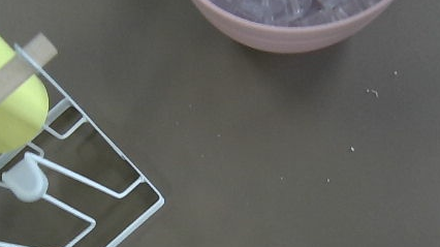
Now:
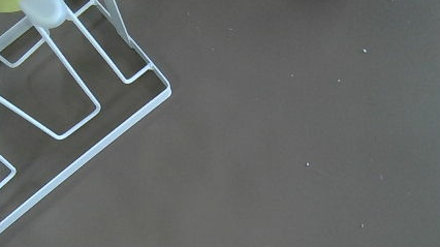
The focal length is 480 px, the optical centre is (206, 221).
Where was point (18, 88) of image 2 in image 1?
[13, 205]
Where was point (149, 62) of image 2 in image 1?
[140, 175]
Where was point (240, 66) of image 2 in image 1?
[229, 172]
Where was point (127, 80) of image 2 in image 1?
[119, 194]
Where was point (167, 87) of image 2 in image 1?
[160, 197]
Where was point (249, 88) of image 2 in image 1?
[240, 193]
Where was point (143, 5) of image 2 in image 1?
[133, 116]
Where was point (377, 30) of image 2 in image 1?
[363, 128]
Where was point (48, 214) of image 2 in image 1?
out of view
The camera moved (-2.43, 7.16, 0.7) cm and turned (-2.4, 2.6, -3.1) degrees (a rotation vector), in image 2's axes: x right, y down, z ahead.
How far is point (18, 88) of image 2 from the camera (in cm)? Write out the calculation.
In image 1: (13, 205)
Lens distortion: small
With the camera's turn undone = (13, 205) rotated by (2.4, -2.6, 3.1) degrees = (-12, 173)
Shift in y = 173 − 88 = 85 px
Pixels from centre = 173 − 221 = -48 px
Depth = (focal length × move down − pixels from centre × move ahead) / shift = (480 × 7.16 − (-48) × 0.7) / 85 = (3436.8 − (-33.6)) / 85 = 3470.4 / 85 = 40.8 cm
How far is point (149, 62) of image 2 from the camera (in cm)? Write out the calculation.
In image 1: (140, 175)
Lens distortion: small
With the camera's turn undone = (140, 175) rotated by (2.4, -2.6, 3.1) degrees = (120, 150)
Shift in y = 150 − 62 = 88 px
Pixels from centre = 150 − 221 = -71 px
Depth = (focal length × move down − pixels from centre × move ahead) / shift = (480 × 7.16 − (-71) × 0.7) / 88 = (3436.8 − (-49.7)) / 88 = 3486.5 / 88 = 39.6 cm
